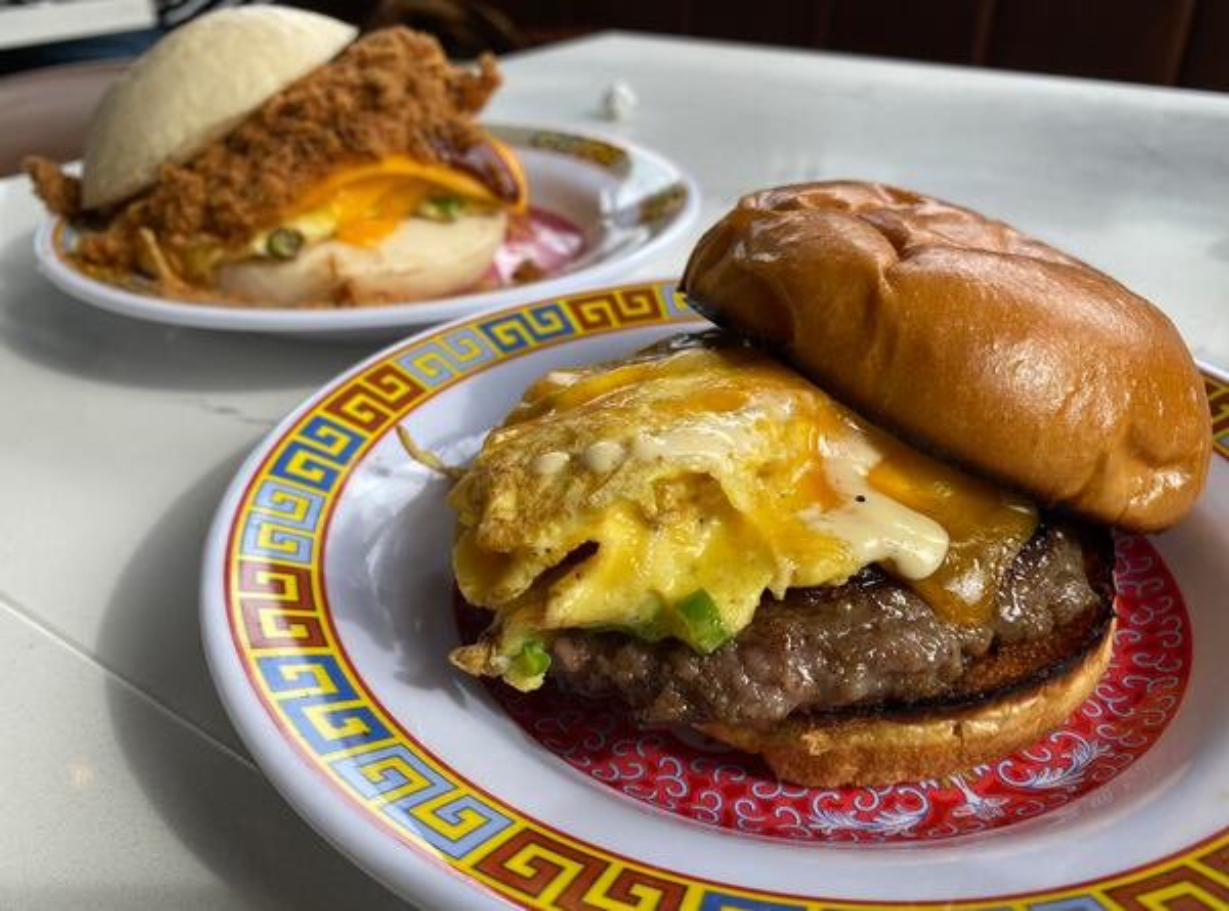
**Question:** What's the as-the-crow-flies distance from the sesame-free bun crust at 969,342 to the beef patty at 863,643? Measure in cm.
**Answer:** Approximately 5.5 cm.

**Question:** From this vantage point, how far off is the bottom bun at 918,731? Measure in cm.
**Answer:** Approximately 27.7 cm.

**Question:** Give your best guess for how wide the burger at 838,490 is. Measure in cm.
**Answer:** Approximately 10.6 cm.

